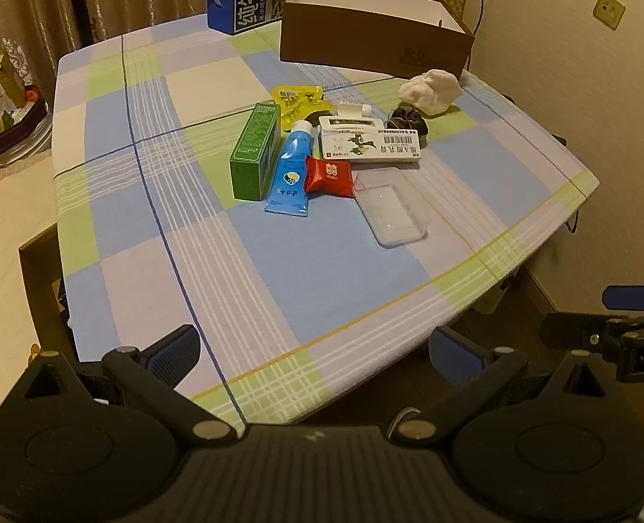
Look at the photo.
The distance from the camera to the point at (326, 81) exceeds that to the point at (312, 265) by 0.195 m.
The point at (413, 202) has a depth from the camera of 0.402 m.
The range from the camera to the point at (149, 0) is 1.121 m.
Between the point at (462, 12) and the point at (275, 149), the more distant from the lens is the point at (462, 12).
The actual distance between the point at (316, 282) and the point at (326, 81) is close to 0.381 m.
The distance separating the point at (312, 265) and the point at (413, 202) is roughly 0.151 m.
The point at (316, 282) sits 0.330 m from the camera.
